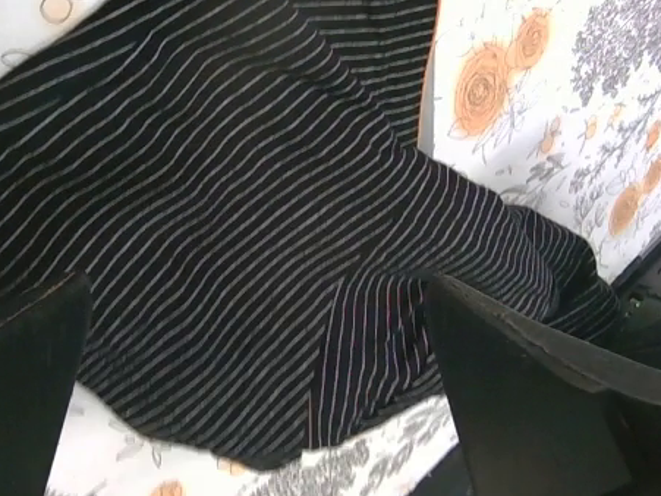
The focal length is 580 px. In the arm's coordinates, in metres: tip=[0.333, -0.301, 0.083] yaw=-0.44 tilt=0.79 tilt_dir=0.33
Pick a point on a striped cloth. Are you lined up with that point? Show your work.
Striped cloth: pixel (207, 151)
Where the gripper would land if it went straight down: (164, 224)
Error right in the picture ≈ 0.018 m
Error up in the picture ≈ 0.022 m
Picture right, in the arm's axes = (cos(yaw), sin(yaw)) = (cos(-0.44), sin(-0.44)) = (0.905, -0.426)
Picture up, in the arm's axes = (-sin(yaw), cos(yaw)) = (0.426, 0.905)
Move = error right × picture right + error up × picture up = 0.018 × (0.905, -0.426) + 0.022 × (0.426, 0.905) = (0.026, 0.012) m
Target = tip + move = (0.333, -0.301) + (0.026, 0.012) = (0.359, -0.289) m
Length of the move = √(0.026² + 0.012²) = 0.029 m
Lined up (within 0.02 m)? 0.029 ≥ 0.02, so no
